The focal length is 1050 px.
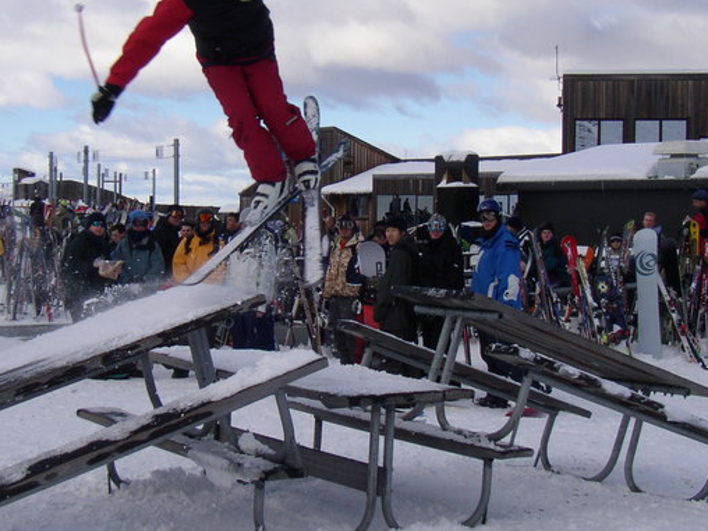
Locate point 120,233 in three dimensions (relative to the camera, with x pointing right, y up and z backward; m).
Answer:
(-2.70, 0.37, -12.12)

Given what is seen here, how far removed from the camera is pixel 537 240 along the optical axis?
13.1 m

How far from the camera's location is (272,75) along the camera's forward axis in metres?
5.66

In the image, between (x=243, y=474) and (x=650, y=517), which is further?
(x=650, y=517)

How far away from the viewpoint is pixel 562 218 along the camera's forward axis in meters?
26.1

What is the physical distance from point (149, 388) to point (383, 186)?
109 feet

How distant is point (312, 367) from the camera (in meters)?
3.89

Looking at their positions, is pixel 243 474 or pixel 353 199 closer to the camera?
pixel 243 474

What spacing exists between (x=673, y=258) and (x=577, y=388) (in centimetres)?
961

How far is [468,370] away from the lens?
6.03 metres

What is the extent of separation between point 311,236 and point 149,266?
203 inches

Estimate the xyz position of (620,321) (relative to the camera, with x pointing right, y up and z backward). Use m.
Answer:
(3.43, -0.72, -13.66)

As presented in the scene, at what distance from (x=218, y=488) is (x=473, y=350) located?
30.0ft

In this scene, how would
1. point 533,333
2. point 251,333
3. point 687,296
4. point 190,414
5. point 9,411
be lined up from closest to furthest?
point 190,414, point 533,333, point 9,411, point 251,333, point 687,296

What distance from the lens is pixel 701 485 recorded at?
5.98 m

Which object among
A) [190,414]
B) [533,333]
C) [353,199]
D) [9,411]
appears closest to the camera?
[190,414]

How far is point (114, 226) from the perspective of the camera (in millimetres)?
12150

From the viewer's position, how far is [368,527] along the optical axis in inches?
173

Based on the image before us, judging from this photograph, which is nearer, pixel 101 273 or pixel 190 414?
pixel 190 414

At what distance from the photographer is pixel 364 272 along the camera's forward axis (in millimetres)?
11407

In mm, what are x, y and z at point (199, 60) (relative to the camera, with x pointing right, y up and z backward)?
(-822, 1093, -5597)

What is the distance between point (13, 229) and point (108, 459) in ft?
51.1

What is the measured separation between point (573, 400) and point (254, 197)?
16.0 ft
